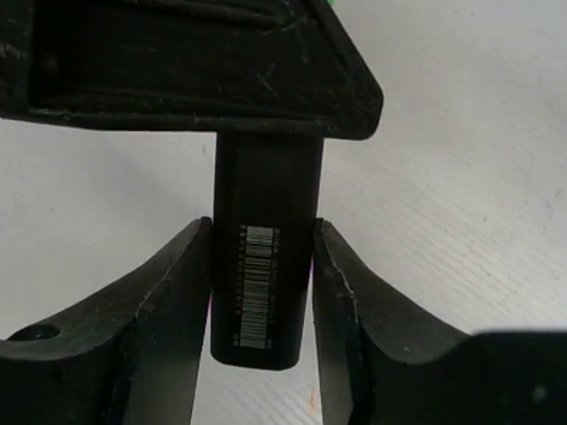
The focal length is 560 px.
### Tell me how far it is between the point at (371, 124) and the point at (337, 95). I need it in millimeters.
12 mm

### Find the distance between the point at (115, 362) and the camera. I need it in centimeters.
7 cm

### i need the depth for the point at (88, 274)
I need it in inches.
12 in

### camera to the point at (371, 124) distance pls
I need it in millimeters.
129 mm

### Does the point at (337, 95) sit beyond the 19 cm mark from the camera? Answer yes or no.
No

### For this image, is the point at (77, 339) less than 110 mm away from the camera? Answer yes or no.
Yes

